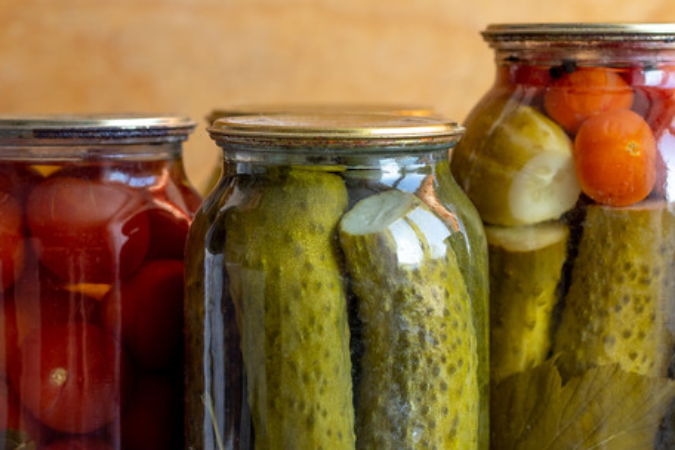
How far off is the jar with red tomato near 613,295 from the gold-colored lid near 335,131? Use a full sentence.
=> distance from the gold-colored lid near 335,131 to the jar with red tomato near 613,295 is roughly 5.0 inches
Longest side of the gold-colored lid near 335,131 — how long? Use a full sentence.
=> Taking its longest dimension, the gold-colored lid near 335,131 measures about 3.4 inches.
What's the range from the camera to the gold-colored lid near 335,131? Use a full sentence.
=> The gold-colored lid near 335,131 appears at a camera distance of 27.8 inches.
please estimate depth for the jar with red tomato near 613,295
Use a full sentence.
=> The camera is separated from the jar with red tomato near 613,295 by 30.1 inches.
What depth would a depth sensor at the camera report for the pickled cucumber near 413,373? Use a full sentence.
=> Relative to the camera, the pickled cucumber near 413,373 sits at a depth of 28.1 inches.
